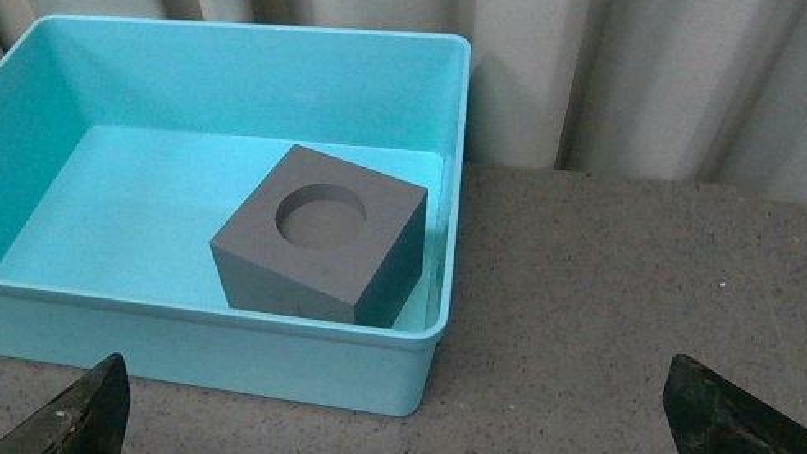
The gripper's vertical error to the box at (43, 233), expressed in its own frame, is 17 cm down.
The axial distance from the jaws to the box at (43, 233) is 33 cm.
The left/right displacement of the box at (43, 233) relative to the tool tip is 22 cm left.
